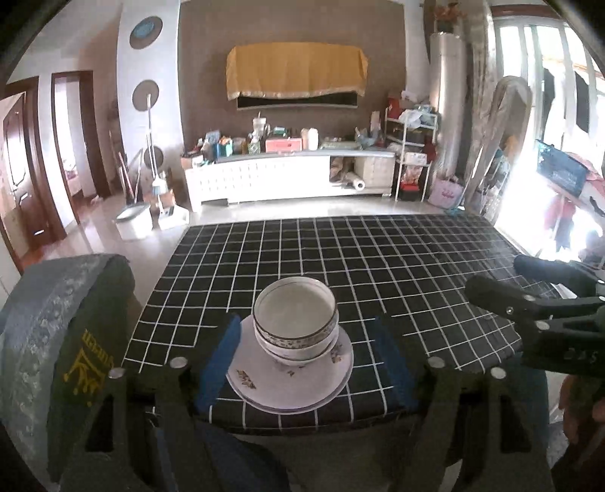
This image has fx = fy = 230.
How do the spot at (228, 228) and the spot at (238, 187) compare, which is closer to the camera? The spot at (228, 228).
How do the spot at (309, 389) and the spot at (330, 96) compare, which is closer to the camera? The spot at (309, 389).
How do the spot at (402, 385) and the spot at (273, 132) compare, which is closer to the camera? The spot at (402, 385).
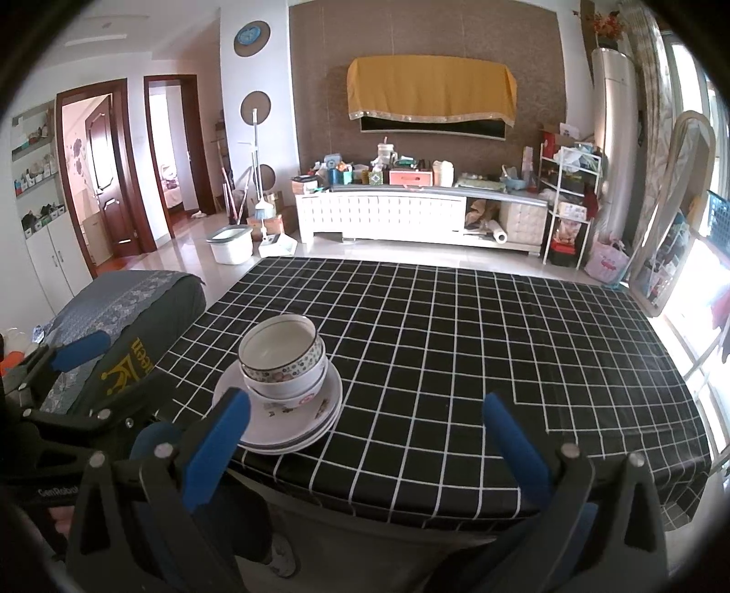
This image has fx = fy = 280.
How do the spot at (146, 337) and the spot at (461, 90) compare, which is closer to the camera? The spot at (146, 337).
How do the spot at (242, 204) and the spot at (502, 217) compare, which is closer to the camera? The spot at (502, 217).
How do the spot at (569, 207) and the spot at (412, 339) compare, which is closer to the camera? The spot at (412, 339).
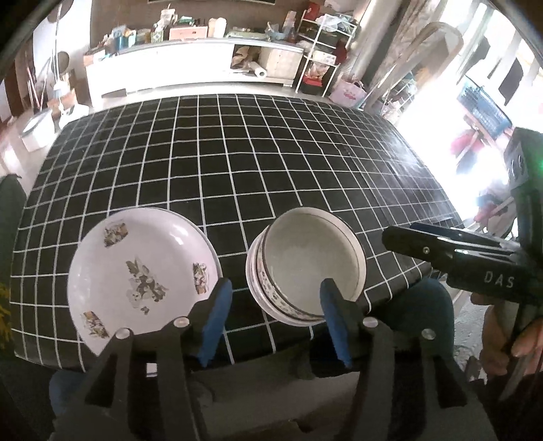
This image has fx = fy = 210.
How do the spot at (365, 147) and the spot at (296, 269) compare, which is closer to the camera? The spot at (296, 269).
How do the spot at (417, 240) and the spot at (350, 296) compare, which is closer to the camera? The spot at (417, 240).
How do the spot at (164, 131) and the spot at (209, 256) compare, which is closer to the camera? The spot at (209, 256).
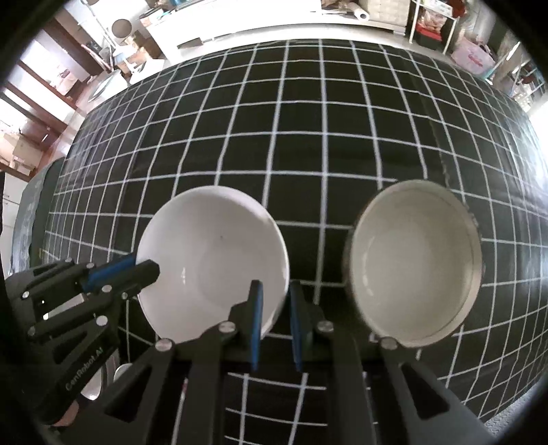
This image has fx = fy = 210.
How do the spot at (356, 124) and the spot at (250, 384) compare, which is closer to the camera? The spot at (250, 384).
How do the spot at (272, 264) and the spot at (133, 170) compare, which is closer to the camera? The spot at (272, 264).
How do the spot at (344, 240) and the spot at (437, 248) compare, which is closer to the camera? The spot at (437, 248).
